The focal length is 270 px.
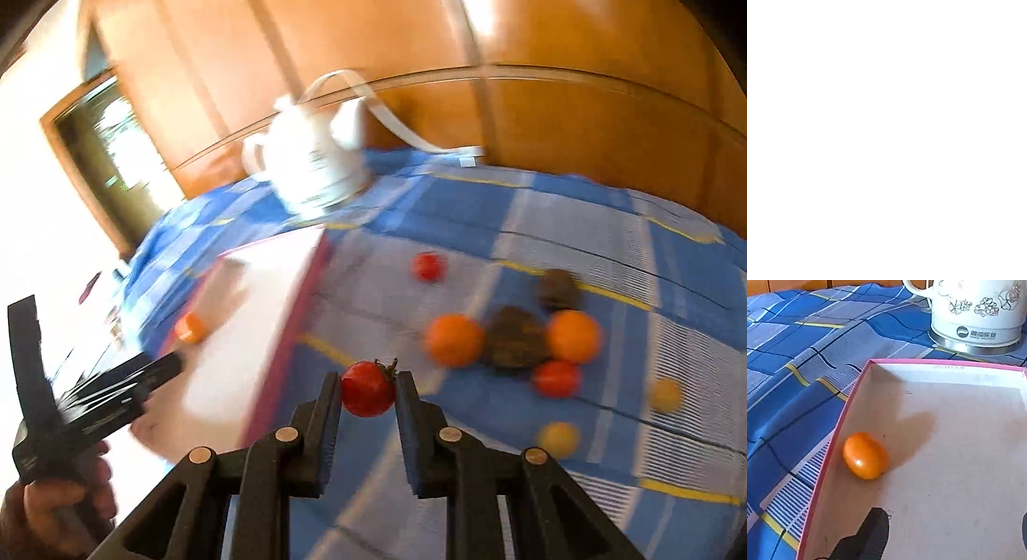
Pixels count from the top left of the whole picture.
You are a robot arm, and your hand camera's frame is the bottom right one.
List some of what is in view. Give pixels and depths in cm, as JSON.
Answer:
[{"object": "white electric kettle", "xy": [978, 297], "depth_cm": 31.3}]

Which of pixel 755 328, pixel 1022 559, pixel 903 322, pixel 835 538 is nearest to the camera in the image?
pixel 1022 559

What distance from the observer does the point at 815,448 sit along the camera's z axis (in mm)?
256

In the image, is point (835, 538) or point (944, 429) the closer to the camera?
point (835, 538)

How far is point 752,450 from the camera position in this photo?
0.228 metres

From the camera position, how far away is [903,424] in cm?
26.4

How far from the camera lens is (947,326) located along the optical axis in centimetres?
36.7

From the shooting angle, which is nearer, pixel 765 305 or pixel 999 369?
pixel 999 369

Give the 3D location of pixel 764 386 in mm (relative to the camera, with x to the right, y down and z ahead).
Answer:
(-161, -44, 319)

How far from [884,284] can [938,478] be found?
0.595 m

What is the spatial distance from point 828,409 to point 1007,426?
0.634ft

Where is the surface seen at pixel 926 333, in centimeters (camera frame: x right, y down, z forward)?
(6.1, -14.6, 42.7)

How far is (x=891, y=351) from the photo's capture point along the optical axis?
38.3cm

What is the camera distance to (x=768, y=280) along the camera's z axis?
34.94 inches

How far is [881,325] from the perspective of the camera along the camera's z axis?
433 mm

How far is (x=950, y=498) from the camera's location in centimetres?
19.6

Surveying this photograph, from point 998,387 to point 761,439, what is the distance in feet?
0.870

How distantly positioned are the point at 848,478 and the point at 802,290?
71.9cm
